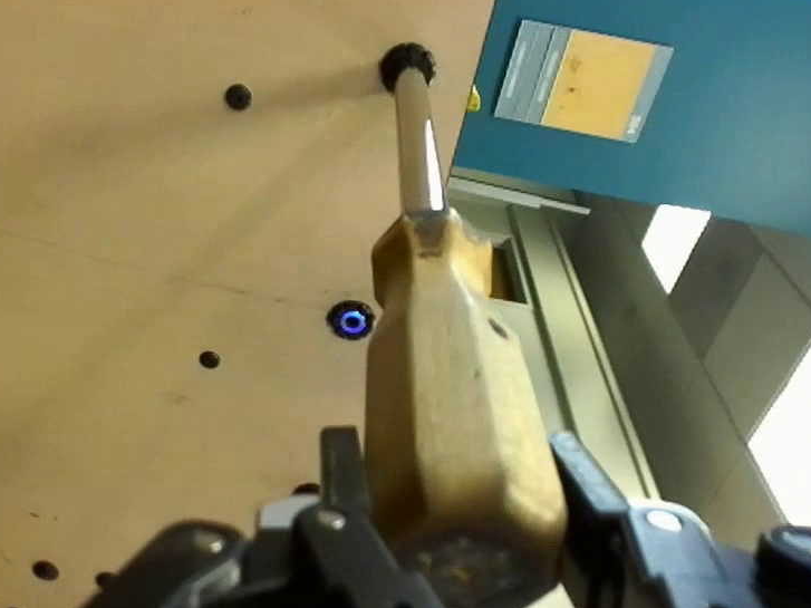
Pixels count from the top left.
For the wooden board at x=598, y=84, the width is 0.21 meters.
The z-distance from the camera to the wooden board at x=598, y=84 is 2.10 meters.
